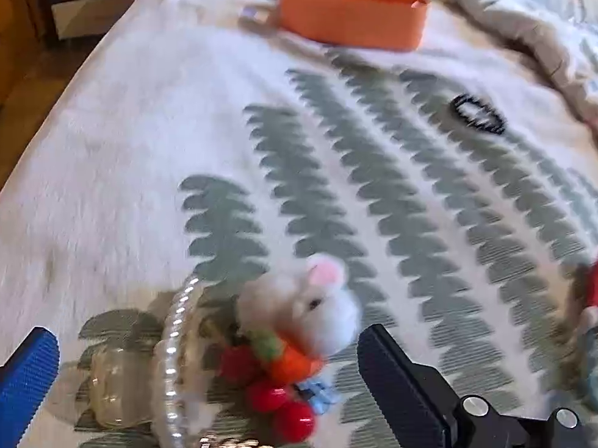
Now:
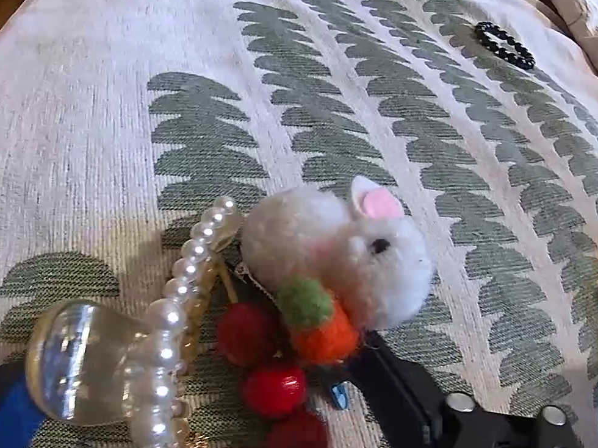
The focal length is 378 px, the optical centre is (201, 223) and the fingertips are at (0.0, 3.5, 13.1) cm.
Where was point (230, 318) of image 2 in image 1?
[227, 353]
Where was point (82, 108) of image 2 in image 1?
[132, 206]
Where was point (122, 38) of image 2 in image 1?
[156, 145]
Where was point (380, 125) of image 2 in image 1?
[358, 207]
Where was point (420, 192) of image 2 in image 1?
[387, 259]
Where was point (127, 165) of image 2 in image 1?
[169, 248]
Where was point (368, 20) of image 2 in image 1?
[356, 111]
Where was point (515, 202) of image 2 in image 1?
[472, 258]
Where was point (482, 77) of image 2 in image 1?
[453, 151]
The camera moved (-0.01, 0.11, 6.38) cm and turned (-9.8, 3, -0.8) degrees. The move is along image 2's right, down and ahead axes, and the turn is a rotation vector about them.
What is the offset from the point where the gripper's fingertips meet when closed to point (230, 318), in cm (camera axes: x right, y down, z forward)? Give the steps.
In image 1: (227, 353)
Lens distortion: too large to triangulate
Depth ≈ 10.5 cm
Right of the camera = (x − centre x) × depth / focal length = (230 − 201) × 10.5 / 378 = 0.8 cm
Down from the camera = (y − centre y) × depth / focal length = (318 − 223) × 10.5 / 378 = 2.6 cm
Offset = (right, down, depth) − fingertips = (0.8, 2.6, 10.5) − (0.0, 3.5, 13.1) = (0.8, -0.9, -2.6) cm
Between the fingers? maybe
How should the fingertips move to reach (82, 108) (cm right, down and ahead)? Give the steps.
In image 1: (132, 206)
Lens distortion: too large to triangulate
Depth ≈ 16.9 cm
Right of the camera ≈ -5.7 cm
Down from the camera ≈ -5.5 cm
Offset = (right, down, depth) − fingertips = (-5.7, -5.5, 16.9) − (0.0, 3.5, 13.1) = (-5.7, -9.0, 3.8) cm
Between the fingers? no
